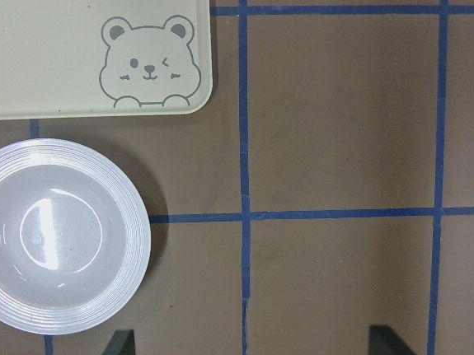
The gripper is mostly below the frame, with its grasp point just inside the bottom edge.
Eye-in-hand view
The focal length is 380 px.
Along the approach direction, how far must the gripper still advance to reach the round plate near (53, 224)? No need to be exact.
29 cm
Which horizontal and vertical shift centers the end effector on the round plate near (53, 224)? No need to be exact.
Left: 21 cm, then up: 0 cm
